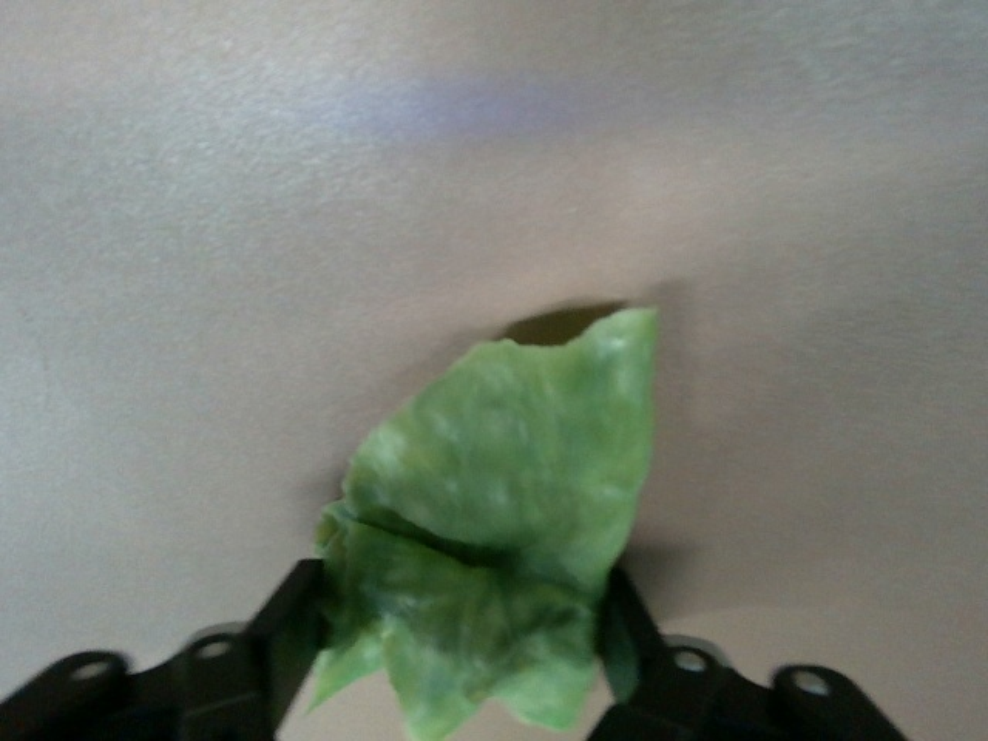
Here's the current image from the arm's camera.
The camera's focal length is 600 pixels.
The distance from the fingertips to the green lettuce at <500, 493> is 6.3cm.
